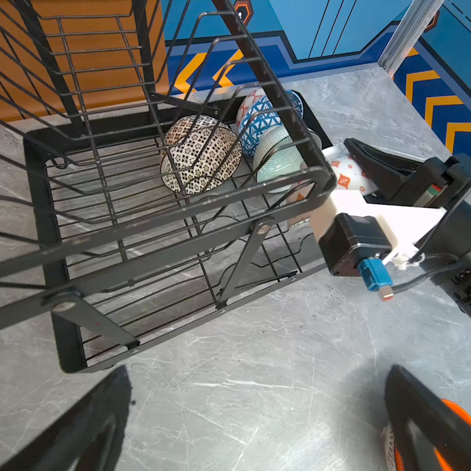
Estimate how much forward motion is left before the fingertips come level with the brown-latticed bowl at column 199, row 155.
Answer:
0.278 meters.
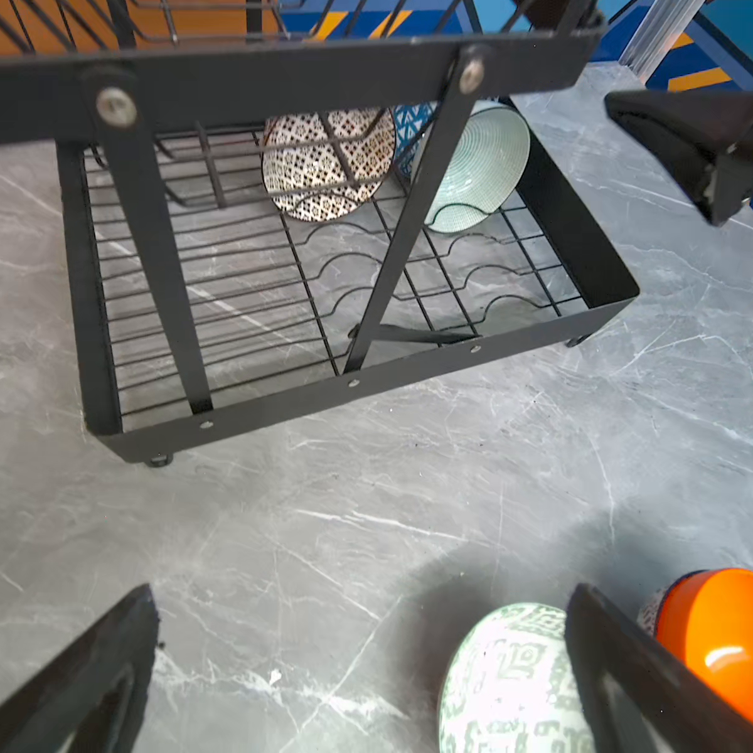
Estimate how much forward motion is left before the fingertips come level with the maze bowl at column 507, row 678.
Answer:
0.100 meters.
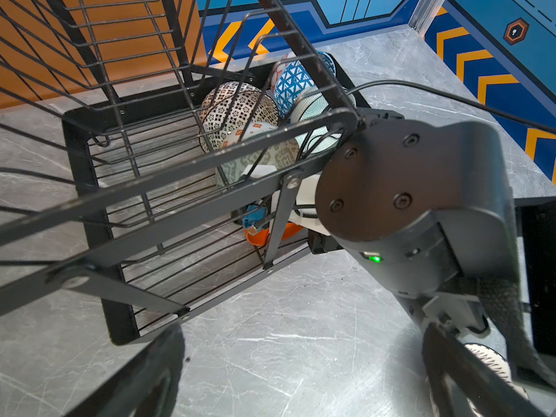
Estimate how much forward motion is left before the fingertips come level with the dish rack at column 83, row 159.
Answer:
0.248 meters.
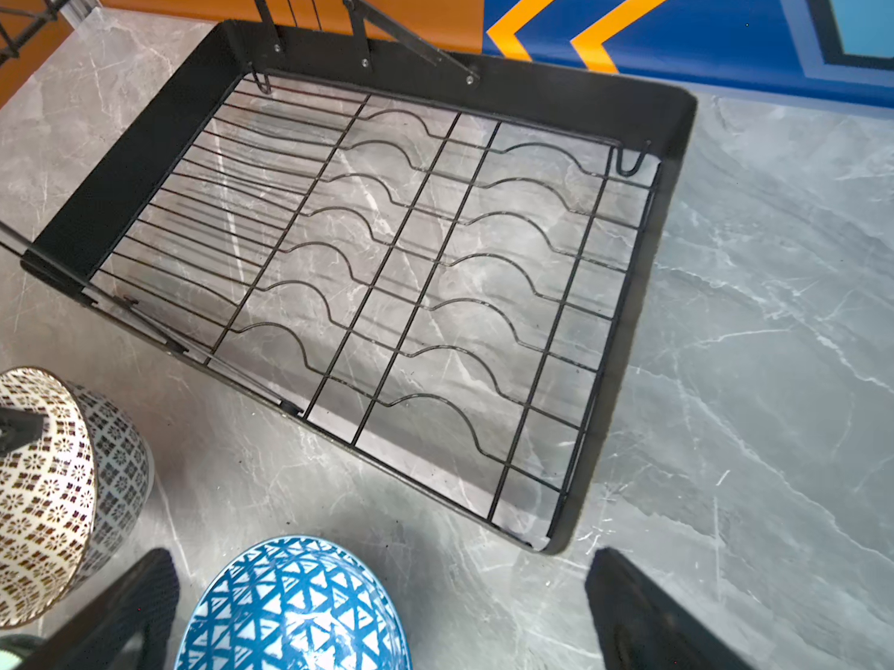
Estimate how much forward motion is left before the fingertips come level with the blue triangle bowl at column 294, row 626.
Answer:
0.078 meters.
